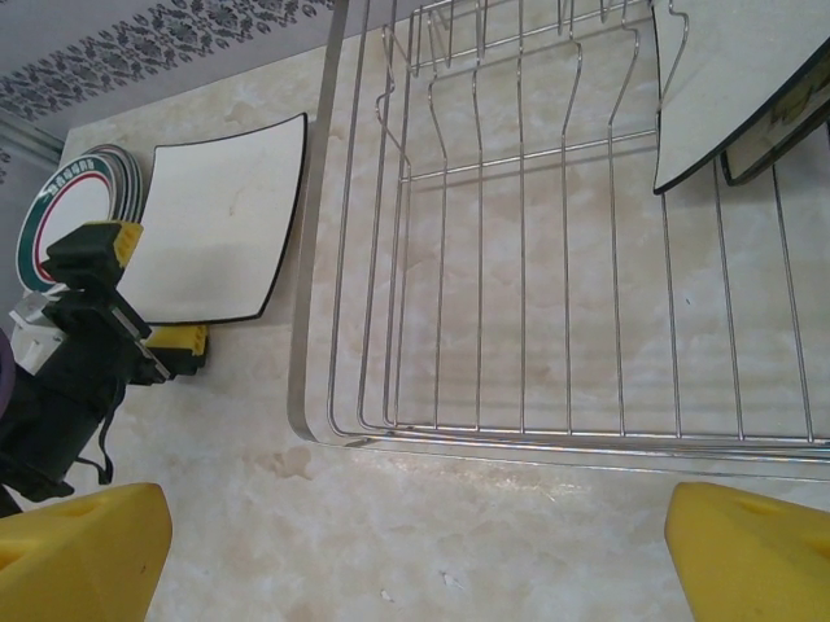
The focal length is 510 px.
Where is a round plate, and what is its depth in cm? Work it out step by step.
Pixel: (75, 197)
Edges: (16, 271), (109, 164)
Size in the image = sqrt((109 - 16)**2 + (271 - 164)**2) = 142 px
Physical size ~ 18.0 cm
Depth = focal length * physical size / size in the image = 510 * 18.0 / 142 = 64.6 cm
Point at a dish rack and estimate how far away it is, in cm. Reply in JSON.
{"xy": [506, 301], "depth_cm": 37.6}
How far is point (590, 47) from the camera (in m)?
0.394
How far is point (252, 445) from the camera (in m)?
0.450
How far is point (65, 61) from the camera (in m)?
0.605
